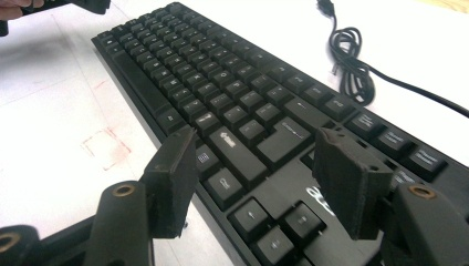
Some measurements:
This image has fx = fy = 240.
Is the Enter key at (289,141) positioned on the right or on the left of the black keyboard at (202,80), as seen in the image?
Right
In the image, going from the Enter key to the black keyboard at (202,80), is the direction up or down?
Up
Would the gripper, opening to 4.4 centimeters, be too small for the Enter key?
No
